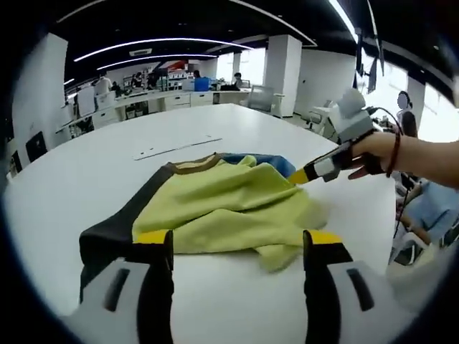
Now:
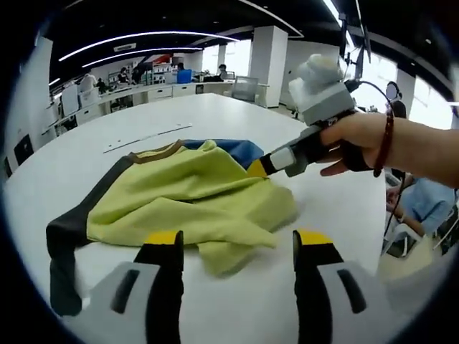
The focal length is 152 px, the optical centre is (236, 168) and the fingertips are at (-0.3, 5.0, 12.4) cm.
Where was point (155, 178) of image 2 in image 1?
[205, 189]
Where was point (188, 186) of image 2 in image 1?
[239, 197]
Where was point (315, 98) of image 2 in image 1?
[348, 122]
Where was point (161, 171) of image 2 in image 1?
[212, 183]
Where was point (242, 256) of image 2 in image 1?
[288, 256]
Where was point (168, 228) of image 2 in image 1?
[228, 235]
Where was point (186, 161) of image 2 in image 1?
[237, 175]
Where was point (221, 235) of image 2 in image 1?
[278, 239]
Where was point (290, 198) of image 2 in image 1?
[322, 208]
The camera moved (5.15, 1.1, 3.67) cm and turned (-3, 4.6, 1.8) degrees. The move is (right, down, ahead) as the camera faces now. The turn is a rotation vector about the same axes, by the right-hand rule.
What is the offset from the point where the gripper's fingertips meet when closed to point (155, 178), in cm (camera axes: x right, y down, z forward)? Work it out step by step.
Same point in image 1: (205, 189)
Lens distortion: too large to triangulate
Estimated depth ≈ 19.1 cm
Right of the camera ≈ -11.4 cm
Down from the camera ≈ 1.3 cm
Offset = (right, down, depth) - fingertips = (-11.4, 1.3, 19.1) - (-0.3, 5.0, 12.4) = (-11.1, -3.7, 6.7) cm
Between the fingers? no
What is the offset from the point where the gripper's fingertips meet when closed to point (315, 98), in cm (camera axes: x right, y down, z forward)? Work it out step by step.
Same point in image 1: (348, 122)
Lens distortion: too large to triangulate
Estimated depth ≈ 13.4 cm
Right of the camera ≈ 8.5 cm
Down from the camera ≈ -7.6 cm
Offset = (right, down, depth) - fingertips = (8.5, -7.6, 13.4) - (-0.3, 5.0, 12.4) = (8.8, -12.6, 1.0) cm
Between the fingers? no
